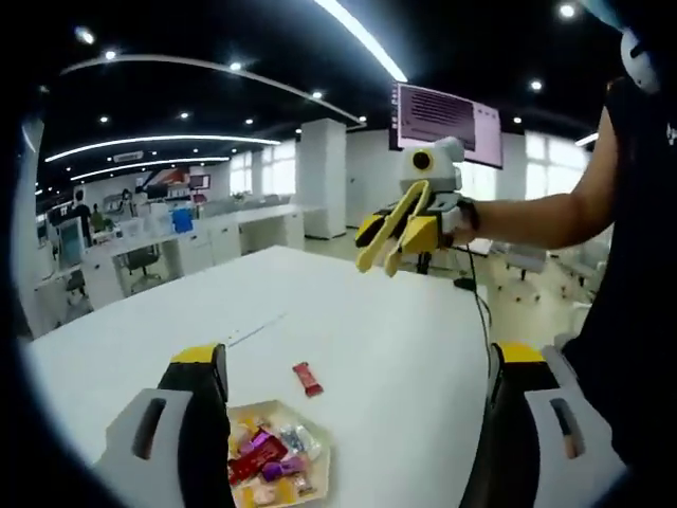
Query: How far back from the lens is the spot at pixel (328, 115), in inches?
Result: 165.8 inches
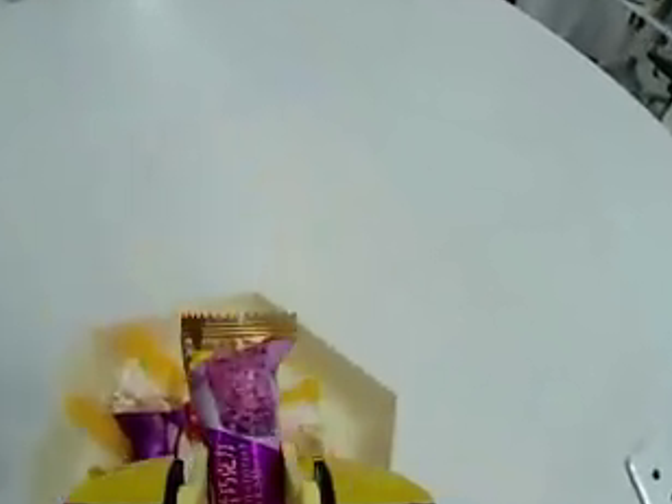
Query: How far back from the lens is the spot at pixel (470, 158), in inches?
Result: 19.5 inches
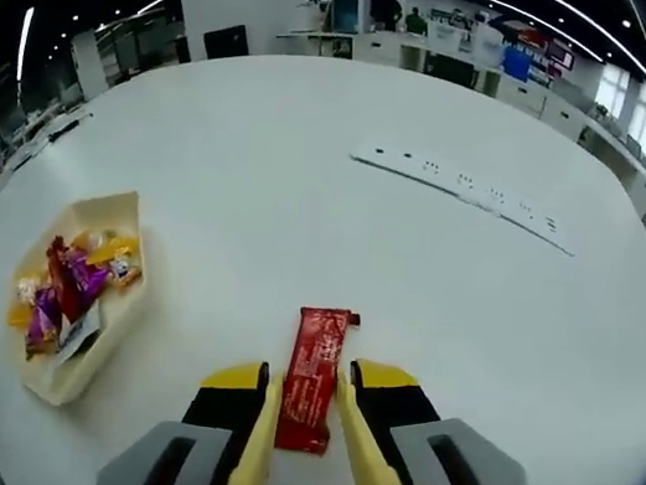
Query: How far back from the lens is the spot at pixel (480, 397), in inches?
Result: 4.8 inches
